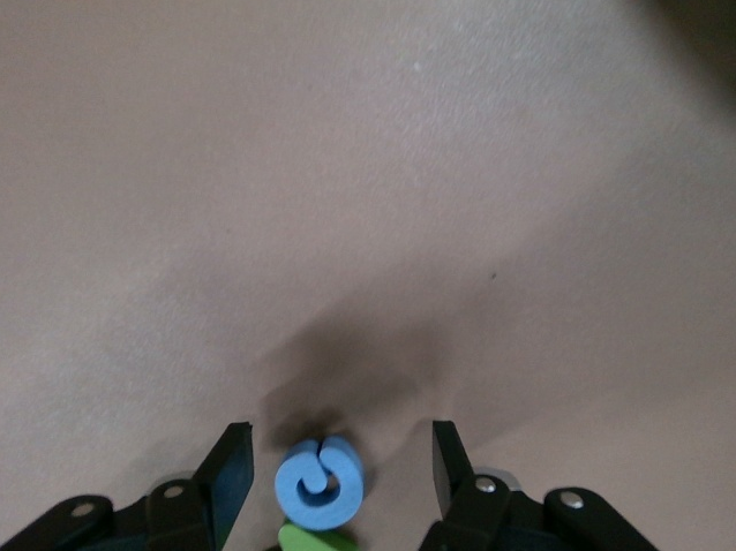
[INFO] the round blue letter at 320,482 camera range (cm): 16
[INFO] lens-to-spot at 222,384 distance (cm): 16
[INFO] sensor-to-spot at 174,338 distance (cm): 16
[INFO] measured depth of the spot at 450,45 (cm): 14
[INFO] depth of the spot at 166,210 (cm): 15
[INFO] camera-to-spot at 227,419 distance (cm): 16
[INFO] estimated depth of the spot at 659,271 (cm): 15
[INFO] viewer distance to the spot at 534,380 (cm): 16
